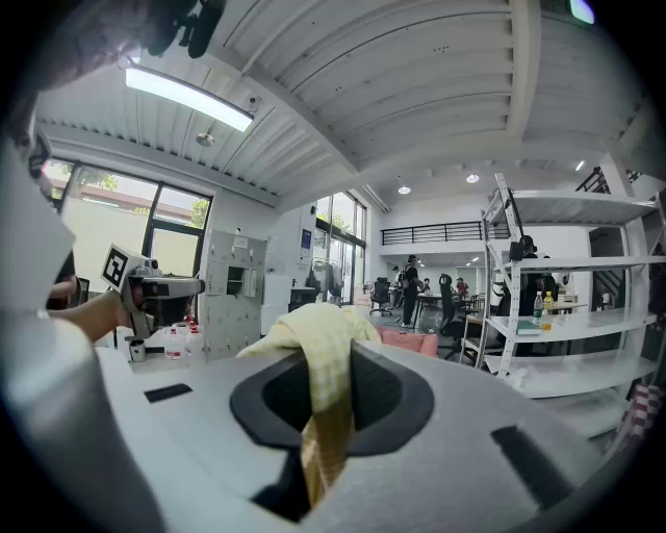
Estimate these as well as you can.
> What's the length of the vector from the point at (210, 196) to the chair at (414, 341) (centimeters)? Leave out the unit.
374.1
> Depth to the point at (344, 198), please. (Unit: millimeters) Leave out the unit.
6059
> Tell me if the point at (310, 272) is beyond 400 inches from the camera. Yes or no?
no
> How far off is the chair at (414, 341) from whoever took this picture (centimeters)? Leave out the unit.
124.5
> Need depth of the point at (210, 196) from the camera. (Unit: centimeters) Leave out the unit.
232.4
